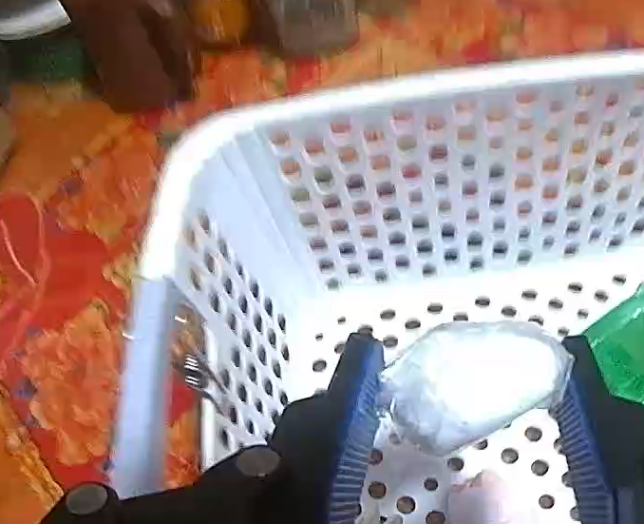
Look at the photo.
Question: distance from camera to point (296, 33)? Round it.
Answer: Maybe 16 inches.

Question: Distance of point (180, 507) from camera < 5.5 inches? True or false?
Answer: true

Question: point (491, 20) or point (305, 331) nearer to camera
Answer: It's point (305, 331).

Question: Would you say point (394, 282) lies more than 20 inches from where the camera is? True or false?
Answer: false

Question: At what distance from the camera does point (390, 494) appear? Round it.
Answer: 9 inches.

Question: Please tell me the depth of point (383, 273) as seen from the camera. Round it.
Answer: Depth: 11 inches.

